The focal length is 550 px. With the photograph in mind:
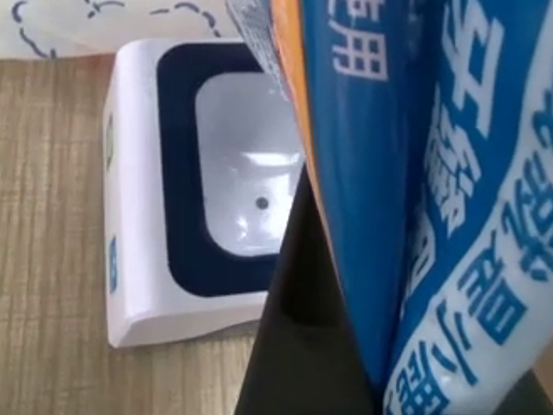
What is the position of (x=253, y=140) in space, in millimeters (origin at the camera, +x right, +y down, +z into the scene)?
(-6, -20, 167)

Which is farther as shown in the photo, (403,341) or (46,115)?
(46,115)

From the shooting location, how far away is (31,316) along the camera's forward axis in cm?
18.6

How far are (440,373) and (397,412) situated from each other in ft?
0.033

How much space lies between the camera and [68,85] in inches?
8.61

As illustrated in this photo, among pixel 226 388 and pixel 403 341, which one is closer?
pixel 403 341

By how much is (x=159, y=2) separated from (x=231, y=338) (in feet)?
0.414

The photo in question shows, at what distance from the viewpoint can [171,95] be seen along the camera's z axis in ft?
0.549

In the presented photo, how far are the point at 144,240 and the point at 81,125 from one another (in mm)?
84

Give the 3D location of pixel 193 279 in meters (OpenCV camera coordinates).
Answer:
(-0.022, 0.019, 0.149)

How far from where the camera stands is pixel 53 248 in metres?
0.196

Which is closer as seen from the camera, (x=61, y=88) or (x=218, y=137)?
(x=218, y=137)

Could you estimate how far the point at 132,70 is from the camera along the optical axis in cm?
17.2

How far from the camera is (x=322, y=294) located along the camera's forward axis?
0.080 metres

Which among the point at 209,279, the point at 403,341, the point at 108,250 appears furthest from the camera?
the point at 108,250

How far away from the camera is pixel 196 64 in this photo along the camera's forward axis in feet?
0.568

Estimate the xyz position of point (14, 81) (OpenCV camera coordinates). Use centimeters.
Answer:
(-9.9, -4.8, 21.3)

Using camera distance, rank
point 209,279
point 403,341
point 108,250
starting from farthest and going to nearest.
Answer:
point 108,250 > point 209,279 > point 403,341

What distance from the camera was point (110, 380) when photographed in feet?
0.609

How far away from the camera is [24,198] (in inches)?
7.84

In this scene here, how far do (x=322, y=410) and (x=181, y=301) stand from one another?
0.282 feet
